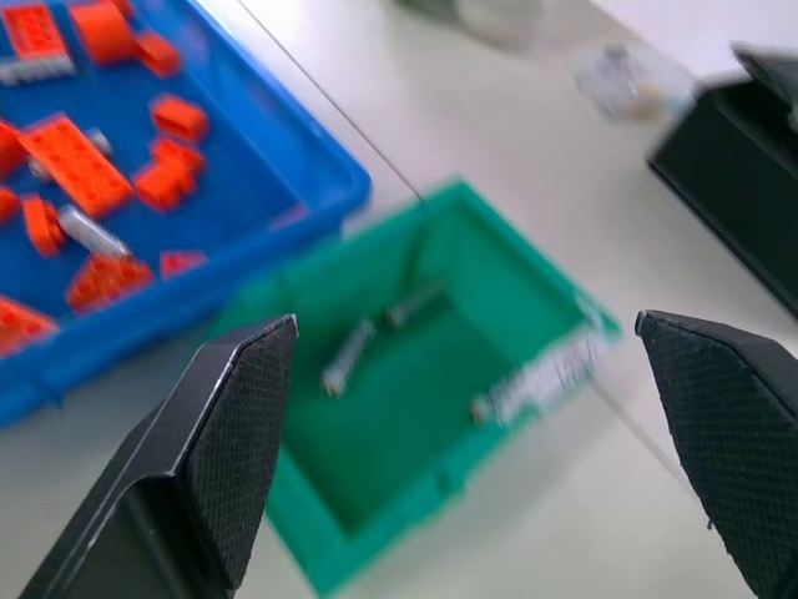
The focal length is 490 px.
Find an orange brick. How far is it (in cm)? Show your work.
Location: (181, 119)
Endpoints: (153, 106), (207, 131)
Span in pixels = √((207 − 153)² + (131 − 106)²) = 60 px
True span ≈ 3.8 cm
Distance = focal length × true span ÷ span in pixels = 490 × 3.8 ÷ 60 = 31.0 cm
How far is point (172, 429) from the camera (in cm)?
6.1
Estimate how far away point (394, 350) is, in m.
0.279
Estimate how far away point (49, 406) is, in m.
0.222
